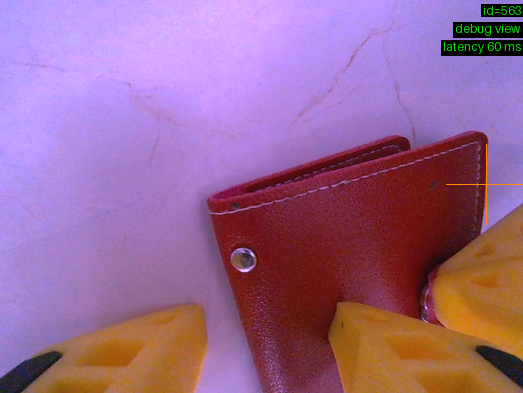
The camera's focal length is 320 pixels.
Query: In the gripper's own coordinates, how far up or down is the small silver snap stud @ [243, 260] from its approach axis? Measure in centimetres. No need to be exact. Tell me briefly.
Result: Should be 2 cm up.
